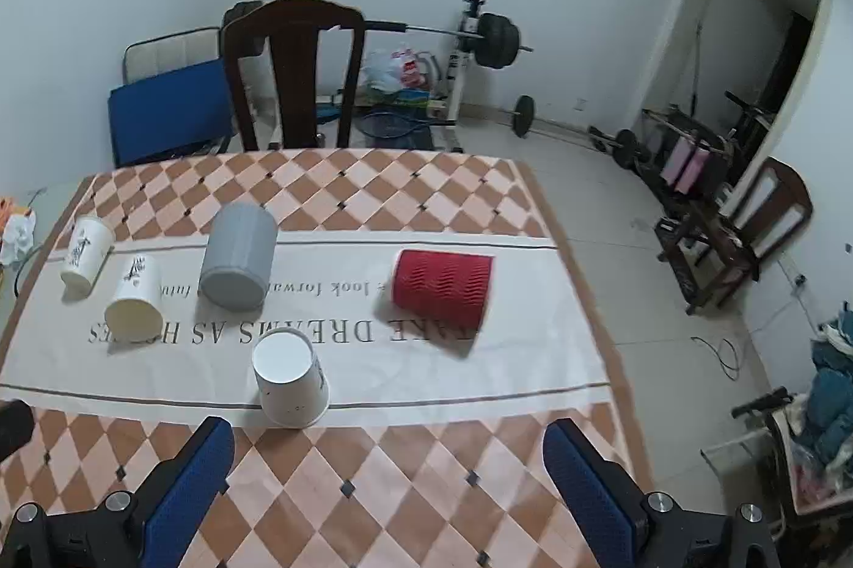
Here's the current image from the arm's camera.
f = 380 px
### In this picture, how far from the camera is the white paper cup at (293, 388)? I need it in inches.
The camera is 11.9 in from the white paper cup at (293, 388).

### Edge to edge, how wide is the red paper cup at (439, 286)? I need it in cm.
My estimate is 10.2 cm.

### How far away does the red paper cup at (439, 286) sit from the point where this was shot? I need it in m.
About 0.396 m.

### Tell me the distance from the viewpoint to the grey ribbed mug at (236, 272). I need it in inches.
It's 14.6 in away.

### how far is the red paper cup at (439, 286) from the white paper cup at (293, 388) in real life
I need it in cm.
Best guess: 18.6 cm.

